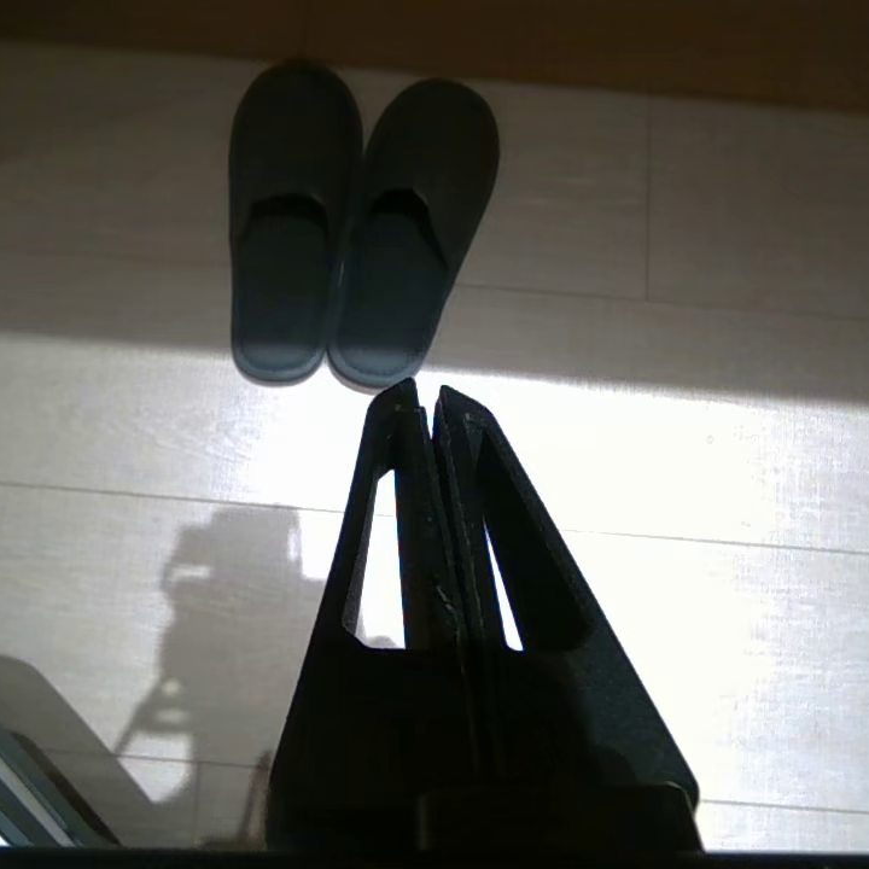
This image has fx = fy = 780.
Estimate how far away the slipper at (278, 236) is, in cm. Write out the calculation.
True size ≈ 26.6 cm
Endpoints: (253, 378), (310, 64)
Apparent size = √((310 - 253)² + (378 - 64)²) = 319 px
Depth = focal length · true size / apparent size = 780 · 26.6 / 319 = 65.0 cm
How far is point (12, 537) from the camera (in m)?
0.604
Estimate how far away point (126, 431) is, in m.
0.620
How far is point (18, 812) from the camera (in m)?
0.362
